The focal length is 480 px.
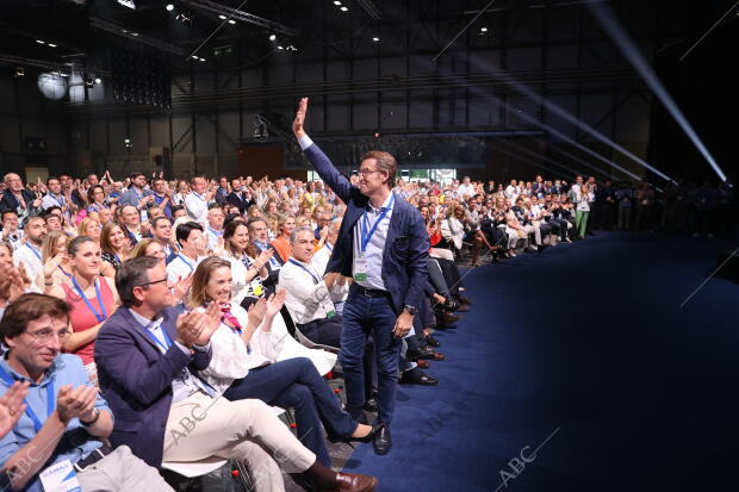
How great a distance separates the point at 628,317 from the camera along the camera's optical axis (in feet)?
17.3

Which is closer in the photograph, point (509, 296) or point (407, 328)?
point (407, 328)

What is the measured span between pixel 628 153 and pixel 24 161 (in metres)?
22.6

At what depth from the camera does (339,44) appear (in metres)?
17.2

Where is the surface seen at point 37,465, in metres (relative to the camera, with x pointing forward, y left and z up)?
(1.47, 1.03, -0.68)

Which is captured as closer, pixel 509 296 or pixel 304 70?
pixel 509 296

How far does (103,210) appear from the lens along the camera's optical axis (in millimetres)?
5973

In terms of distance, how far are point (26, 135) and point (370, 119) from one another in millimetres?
14167

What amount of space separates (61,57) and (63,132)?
4.48 meters

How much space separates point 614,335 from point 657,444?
205 cm

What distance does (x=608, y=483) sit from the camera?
2461 mm

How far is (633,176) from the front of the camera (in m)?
14.7

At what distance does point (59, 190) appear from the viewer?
23.6ft

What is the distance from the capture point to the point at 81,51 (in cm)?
1546

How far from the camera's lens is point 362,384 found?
2.87 meters

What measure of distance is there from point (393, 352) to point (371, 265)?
54 cm

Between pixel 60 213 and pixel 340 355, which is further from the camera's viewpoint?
pixel 60 213

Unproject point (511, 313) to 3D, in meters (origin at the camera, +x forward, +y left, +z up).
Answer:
(5.49, -1.64, -0.78)

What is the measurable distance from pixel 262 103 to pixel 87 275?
1681 cm

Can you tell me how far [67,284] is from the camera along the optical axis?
2721 mm

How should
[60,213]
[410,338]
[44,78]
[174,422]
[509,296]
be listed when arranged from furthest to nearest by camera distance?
1. [44,78]
2. [509,296]
3. [60,213]
4. [410,338]
5. [174,422]

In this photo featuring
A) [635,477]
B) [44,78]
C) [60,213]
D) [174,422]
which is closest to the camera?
[174,422]

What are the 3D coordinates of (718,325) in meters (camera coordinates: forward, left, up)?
(4.97, -3.63, -0.83)
